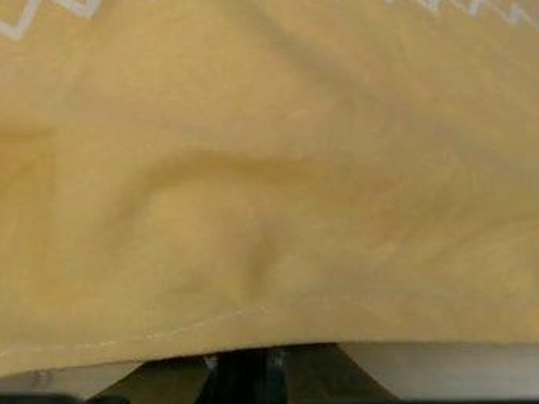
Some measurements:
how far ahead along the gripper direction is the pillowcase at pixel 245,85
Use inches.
About 2.2in
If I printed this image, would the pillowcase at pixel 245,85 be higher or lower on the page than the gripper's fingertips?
Higher
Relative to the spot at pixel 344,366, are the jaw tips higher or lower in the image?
Higher
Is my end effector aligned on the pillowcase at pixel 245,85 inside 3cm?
Yes
